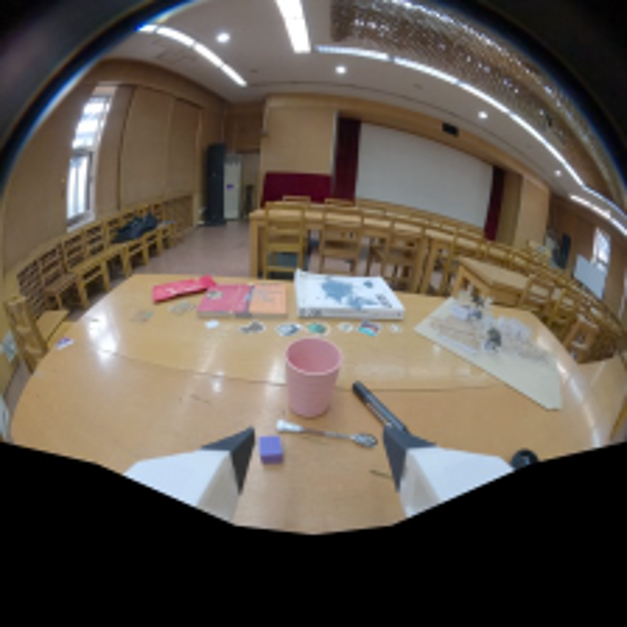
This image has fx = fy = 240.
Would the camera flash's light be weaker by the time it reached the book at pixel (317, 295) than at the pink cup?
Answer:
yes
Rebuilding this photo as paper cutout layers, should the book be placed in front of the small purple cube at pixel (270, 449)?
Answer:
no
